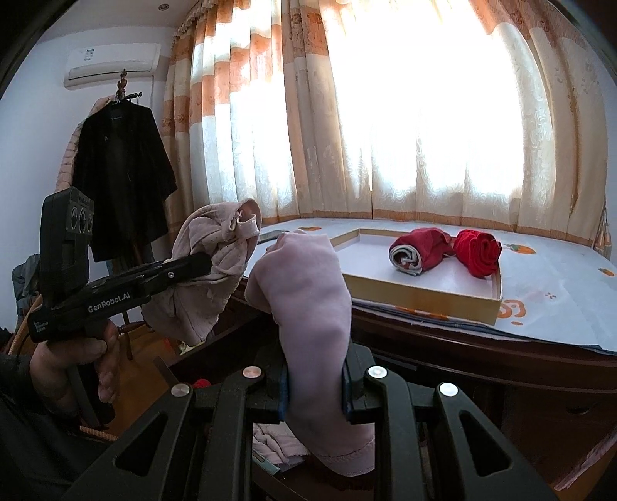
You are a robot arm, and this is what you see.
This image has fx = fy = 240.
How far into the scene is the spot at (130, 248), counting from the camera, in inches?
roughly 44.3 in

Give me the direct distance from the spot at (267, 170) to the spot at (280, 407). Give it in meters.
roughly 1.055 m

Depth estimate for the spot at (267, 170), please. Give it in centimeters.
roughly 99.0 cm

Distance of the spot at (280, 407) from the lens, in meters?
roughly 0.067 m

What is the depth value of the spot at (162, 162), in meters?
roughly 1.051 m

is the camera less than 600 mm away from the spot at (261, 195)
no

